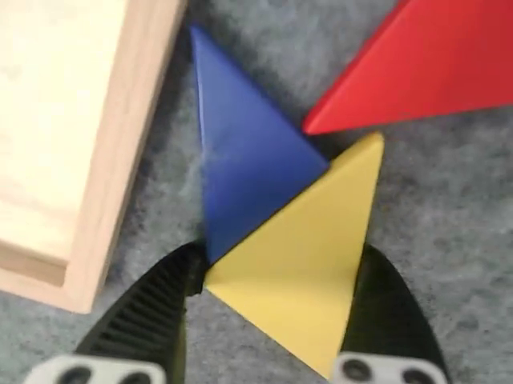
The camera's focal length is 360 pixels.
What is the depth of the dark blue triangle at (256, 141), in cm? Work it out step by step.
Real size ≈ 2.7 cm
Edges: (201, 145), (305, 138)
Size in pixels = √((305 - 201)² + (145 - 138)²) = 104 px
Depth = focal length × real size / size in pixels = 360 × 2.7 / 104 = 9.3 cm
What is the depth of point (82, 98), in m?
0.095
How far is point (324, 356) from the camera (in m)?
0.127
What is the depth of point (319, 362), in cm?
12.9
